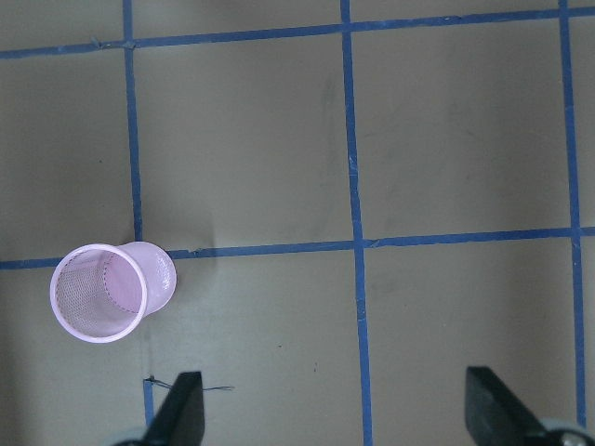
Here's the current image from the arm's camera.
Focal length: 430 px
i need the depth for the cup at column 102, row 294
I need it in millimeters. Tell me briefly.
I'd estimate 472 mm.
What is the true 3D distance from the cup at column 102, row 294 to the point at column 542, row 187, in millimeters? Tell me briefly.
I'd say 495 mm.
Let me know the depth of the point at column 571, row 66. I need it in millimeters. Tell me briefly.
Approximately 470 mm.
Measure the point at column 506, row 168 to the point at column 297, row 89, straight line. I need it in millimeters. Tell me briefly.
246 mm
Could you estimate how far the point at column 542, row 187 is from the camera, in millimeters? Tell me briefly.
The camera is 474 mm from the point at column 542, row 187.
